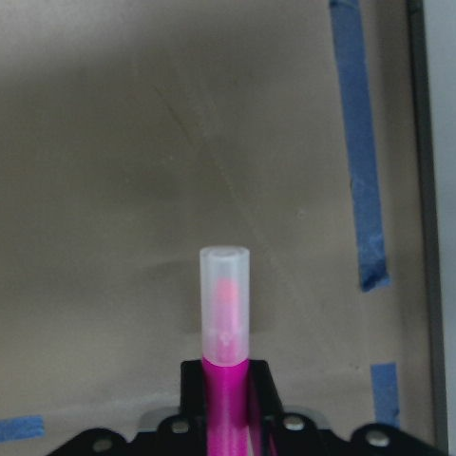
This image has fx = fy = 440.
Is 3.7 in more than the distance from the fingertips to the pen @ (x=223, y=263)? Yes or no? Yes
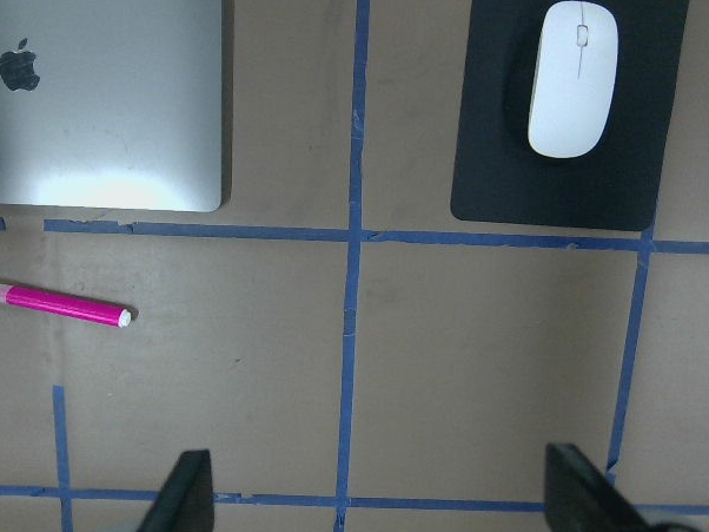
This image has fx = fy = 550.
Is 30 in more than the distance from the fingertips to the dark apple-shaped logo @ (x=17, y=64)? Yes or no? Yes
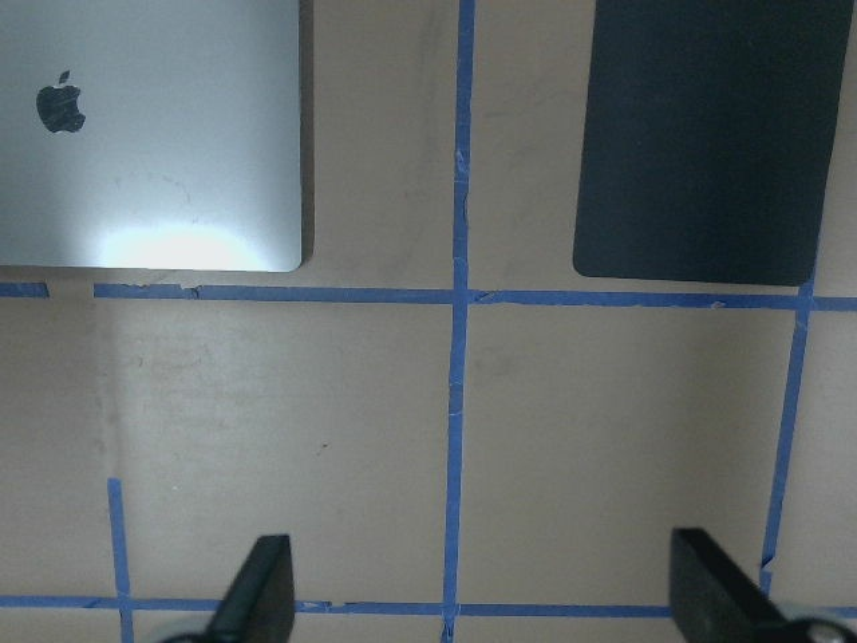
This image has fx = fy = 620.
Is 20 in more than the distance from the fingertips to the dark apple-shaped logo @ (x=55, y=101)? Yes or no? Yes
